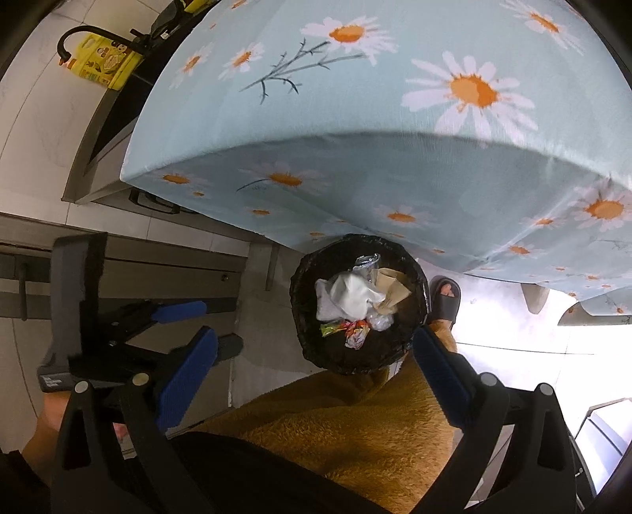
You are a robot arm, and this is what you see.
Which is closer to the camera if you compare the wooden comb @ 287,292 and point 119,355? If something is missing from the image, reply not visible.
not visible
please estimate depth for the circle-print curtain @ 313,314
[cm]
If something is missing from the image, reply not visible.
not visible
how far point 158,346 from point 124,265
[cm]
~33.4 cm
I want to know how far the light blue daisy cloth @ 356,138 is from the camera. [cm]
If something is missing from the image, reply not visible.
~8.8 cm
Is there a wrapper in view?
yes
